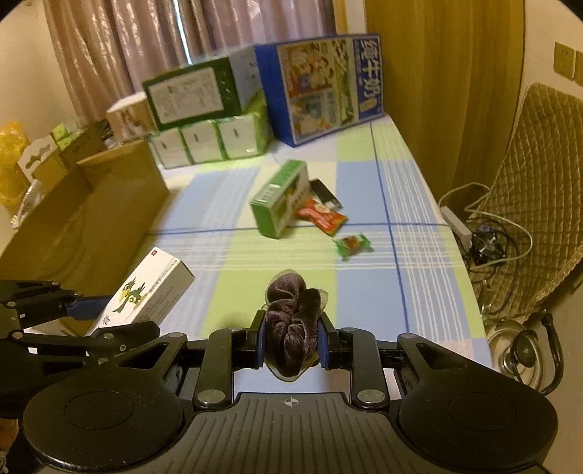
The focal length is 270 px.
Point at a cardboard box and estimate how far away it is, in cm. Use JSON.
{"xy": [323, 86], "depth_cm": 48.3}
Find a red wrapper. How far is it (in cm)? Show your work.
Pixel: (328, 221)
Edges: (303, 205), (339, 227)
Size in the image = √((339 - 303)² + (227 - 205)²) = 42 px
Real size ≈ 6.0 cm
Distance = focal length × real size / size in the image = 270 × 6.0 / 42 = 38.6 cm
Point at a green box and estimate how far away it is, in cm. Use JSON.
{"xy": [276, 204], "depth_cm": 34.5}
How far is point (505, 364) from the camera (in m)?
0.313
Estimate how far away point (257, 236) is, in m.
0.383
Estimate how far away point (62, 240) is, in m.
0.241
